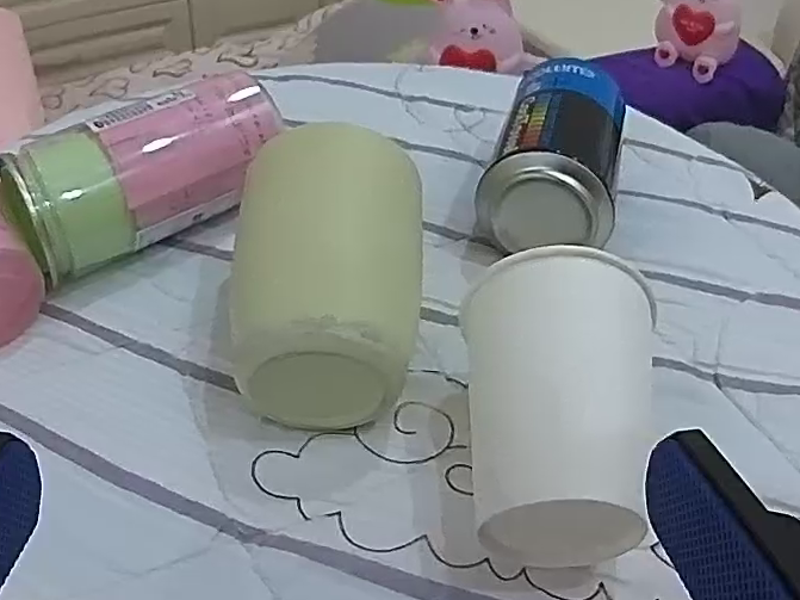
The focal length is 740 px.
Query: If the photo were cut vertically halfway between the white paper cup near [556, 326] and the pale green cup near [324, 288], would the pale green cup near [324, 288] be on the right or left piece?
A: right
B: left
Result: B
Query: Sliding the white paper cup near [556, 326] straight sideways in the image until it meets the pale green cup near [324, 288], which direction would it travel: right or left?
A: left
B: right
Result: A
